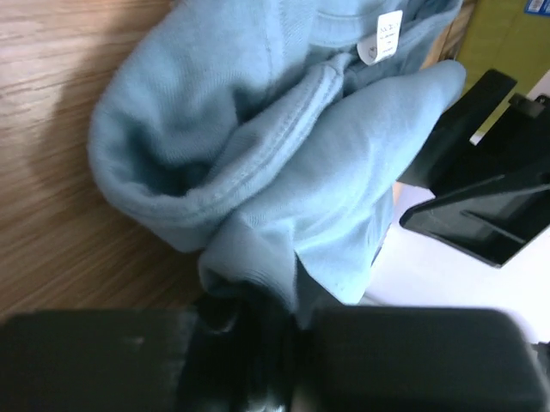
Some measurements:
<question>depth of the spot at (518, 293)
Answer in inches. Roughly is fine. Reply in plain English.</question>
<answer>Along the camera's viewing axis, the spot at (518, 293) is 30 in out.</answer>
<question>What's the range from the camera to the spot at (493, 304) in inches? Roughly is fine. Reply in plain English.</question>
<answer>The camera's distance to the spot at (493, 304) comes out to 32 in.</answer>
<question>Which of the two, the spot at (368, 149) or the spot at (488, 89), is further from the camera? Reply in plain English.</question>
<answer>When the spot at (368, 149) and the spot at (488, 89) are compared by camera distance, the farther is the spot at (488, 89).</answer>
